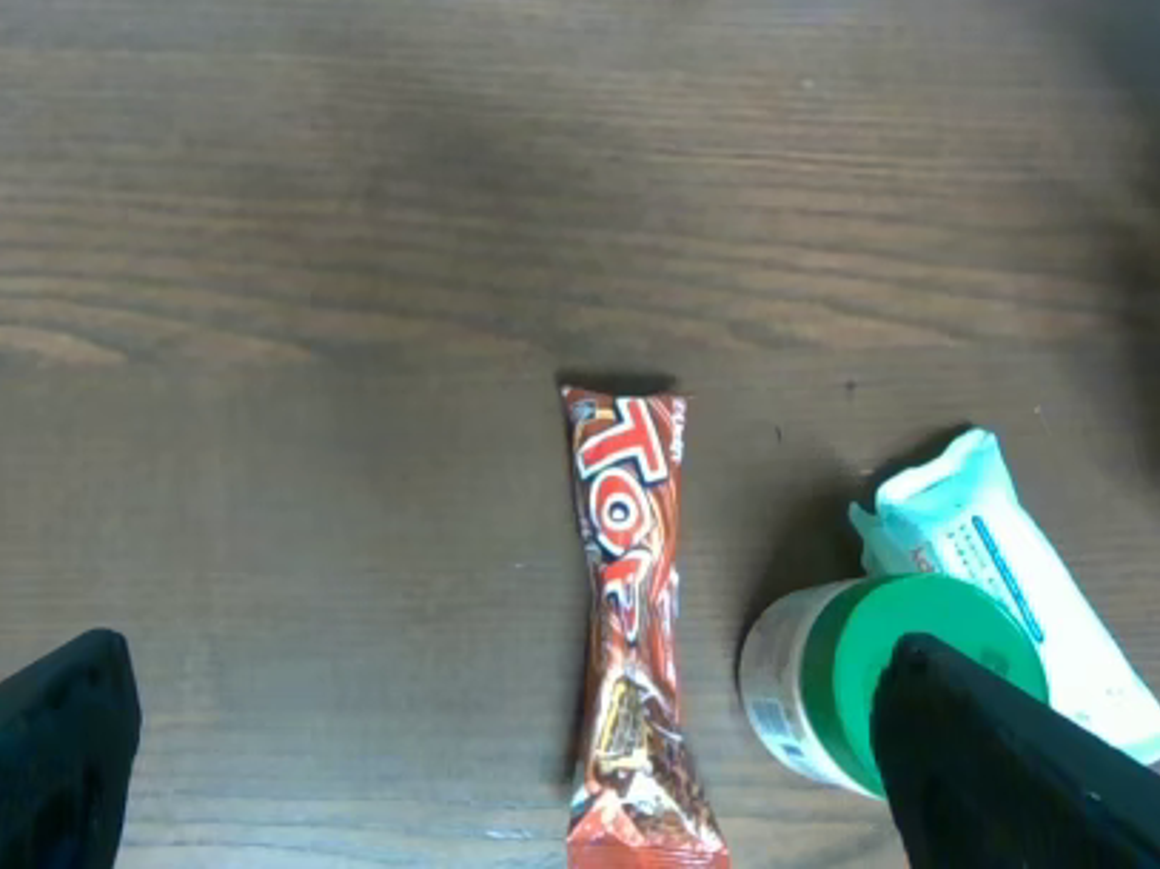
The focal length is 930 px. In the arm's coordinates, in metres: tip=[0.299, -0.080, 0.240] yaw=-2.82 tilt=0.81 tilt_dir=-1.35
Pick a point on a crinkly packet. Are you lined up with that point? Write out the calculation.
Crinkly packet: pixel (642, 821)
Where the gripper would land if lowered vertically: (417, 687)
Gap right in the image ≈ 0.071 m
Gap up in the image ≈ -0.040 m
Image right, in the arm's axes = (cos(yaw), sin(yaw)) = (cos(-2.82), sin(-2.82)) = (-0.949, -0.316)
Image up, in the arm's axes = (-sin(yaw), cos(yaw)) = (0.316, -0.949)
Move = gap right × image right + gap up × image up = 0.071 × (-0.949, -0.316) + (-0.040) × (0.316, -0.949) = (-0.080, 0.016) m
Goal = tip + move = (0.299, -0.080) + (-0.080, 0.016) = (0.219, -0.064) m
Length of the move = √((-0.080)² + 0.016²) = 0.082 m
Lined up (within 0.02 m)? 0.082 ≥ 0.02, so no
